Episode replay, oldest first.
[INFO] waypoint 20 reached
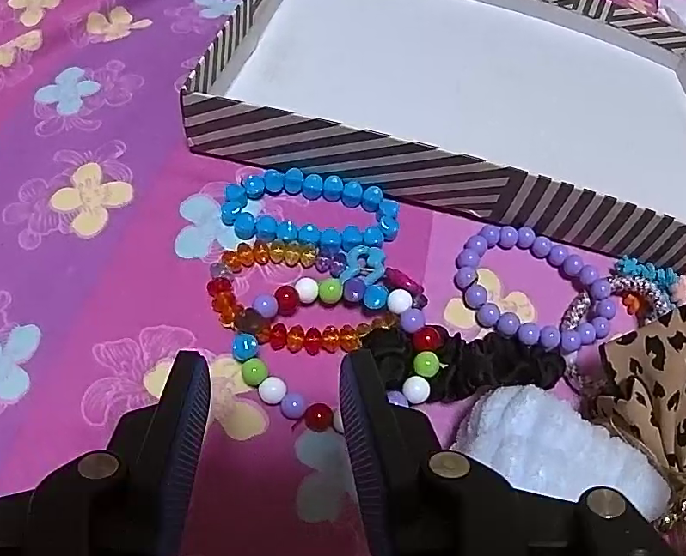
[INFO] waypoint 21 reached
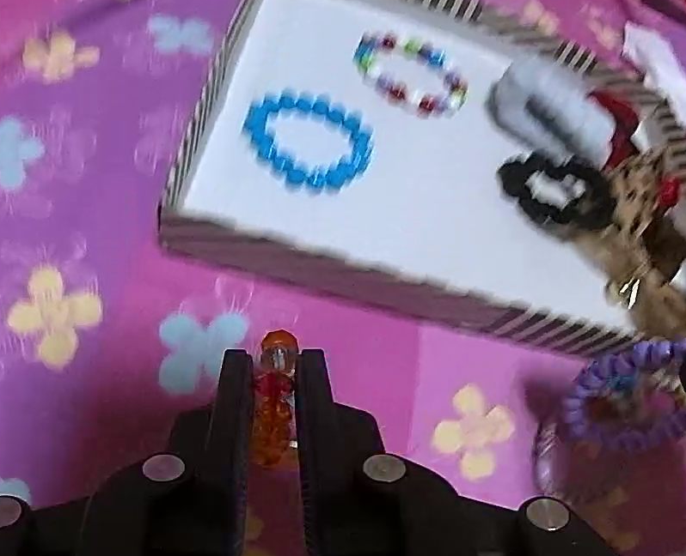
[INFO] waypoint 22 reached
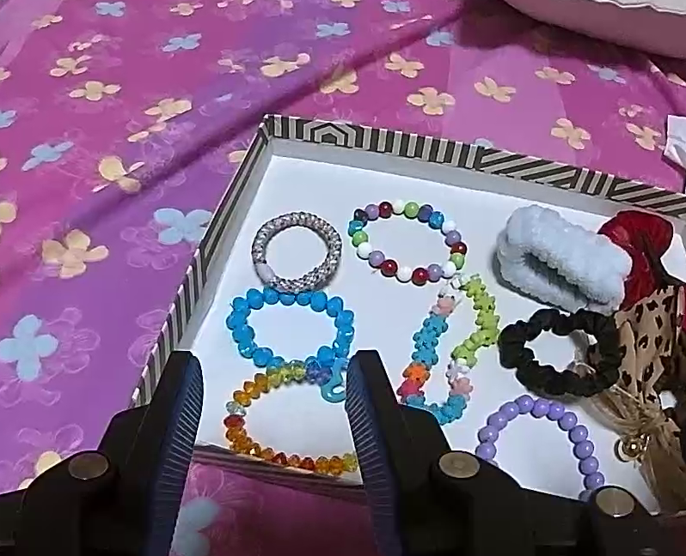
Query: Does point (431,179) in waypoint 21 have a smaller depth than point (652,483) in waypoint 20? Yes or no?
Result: no
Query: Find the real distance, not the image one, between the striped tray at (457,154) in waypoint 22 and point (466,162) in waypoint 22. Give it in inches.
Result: 0.4
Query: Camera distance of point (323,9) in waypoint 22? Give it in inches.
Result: 21.3
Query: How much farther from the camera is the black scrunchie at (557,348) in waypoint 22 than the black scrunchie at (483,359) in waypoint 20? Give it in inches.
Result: 3.9
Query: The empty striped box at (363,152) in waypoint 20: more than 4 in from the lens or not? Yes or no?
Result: yes
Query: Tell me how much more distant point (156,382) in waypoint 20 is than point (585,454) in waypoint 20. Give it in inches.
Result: 1.2
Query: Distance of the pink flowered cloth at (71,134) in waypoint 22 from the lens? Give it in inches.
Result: 15.0
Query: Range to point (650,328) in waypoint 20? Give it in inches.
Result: 6.5
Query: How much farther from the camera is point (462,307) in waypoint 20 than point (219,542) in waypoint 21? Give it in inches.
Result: 5.9
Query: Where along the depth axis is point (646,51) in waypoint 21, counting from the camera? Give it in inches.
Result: 17.5
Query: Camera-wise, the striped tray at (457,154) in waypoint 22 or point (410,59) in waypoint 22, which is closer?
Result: striped tray at (457,154) in waypoint 22
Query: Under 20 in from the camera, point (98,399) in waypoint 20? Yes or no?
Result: yes
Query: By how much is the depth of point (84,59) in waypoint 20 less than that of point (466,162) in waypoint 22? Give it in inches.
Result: 2.9
